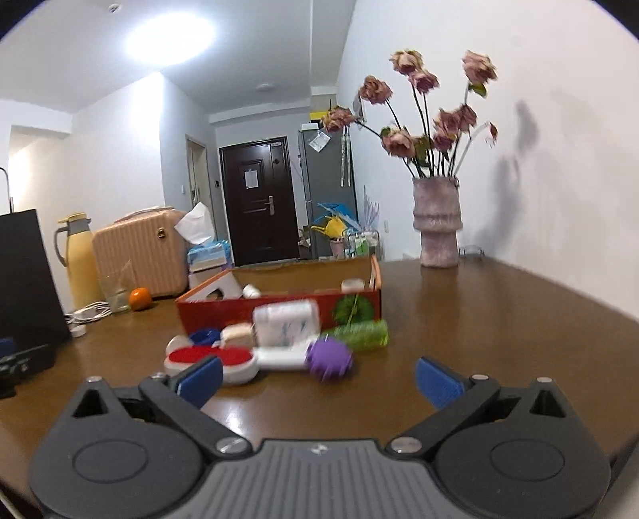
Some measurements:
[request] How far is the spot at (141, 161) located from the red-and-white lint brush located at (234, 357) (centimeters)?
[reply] ~307 cm
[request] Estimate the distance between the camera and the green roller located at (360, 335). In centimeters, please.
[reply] The depth is 37 cm.
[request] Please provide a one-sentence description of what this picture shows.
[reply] An open gripper with blue pads faces a brown table bearing a red box, assorted small items and a vase of dried-looking pink flowers, with a dark door in the background.
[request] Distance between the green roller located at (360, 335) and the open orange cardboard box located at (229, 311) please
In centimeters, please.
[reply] approx 20 cm
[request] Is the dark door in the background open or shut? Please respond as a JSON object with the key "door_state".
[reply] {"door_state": "shut"}
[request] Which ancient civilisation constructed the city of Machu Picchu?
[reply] Machu Picchu was constructed by the Inca civilisation.
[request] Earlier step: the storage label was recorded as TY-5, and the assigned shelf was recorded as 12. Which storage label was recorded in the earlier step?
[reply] TY-5
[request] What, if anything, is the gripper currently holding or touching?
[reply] Nothing; the gripper is empty.
